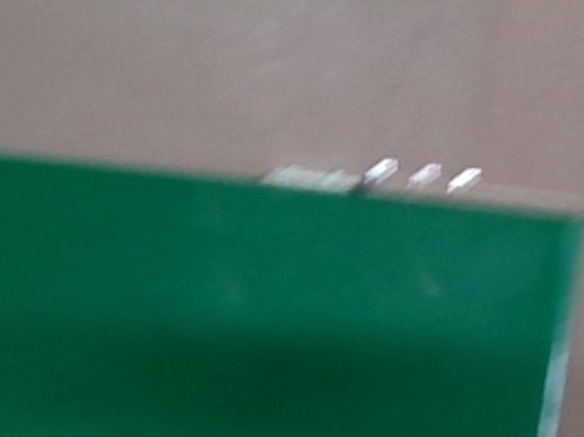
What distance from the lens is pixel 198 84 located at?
1.186ft

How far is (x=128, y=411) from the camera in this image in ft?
0.97

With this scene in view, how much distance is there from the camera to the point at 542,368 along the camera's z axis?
11.65 inches

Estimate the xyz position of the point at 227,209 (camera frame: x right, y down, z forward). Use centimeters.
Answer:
(-2.1, -0.2, 29.3)

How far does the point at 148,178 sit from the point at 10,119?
0.10 metres

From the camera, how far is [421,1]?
35.6cm

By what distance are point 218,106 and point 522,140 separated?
4.89 inches

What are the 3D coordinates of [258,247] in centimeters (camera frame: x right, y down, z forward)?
(-1.1, 1.0, 29.3)

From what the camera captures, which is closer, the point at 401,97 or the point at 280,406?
the point at 280,406

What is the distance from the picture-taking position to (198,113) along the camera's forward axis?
36.2 cm

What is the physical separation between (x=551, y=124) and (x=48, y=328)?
0.21 metres

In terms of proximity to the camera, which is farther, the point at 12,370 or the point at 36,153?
the point at 36,153

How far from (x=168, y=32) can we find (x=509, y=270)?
16.7 cm

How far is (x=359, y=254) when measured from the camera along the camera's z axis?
293 millimetres

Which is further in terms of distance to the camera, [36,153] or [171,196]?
[36,153]

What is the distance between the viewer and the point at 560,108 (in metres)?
0.36

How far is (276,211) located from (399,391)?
0.07 m

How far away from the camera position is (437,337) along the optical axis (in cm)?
29.4

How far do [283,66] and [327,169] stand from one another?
0.04m

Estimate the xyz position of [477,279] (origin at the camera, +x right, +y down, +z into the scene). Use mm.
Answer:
(63, 21, 293)

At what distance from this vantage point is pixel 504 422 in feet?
0.97
